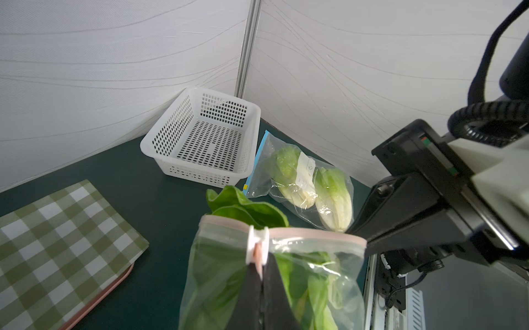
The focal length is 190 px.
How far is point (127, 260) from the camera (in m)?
0.34
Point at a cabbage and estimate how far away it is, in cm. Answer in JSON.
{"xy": [333, 197], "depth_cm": 49.5}
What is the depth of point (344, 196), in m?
0.50
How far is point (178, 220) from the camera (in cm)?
42.5
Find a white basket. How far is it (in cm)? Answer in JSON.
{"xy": [201, 140], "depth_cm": 62.4}
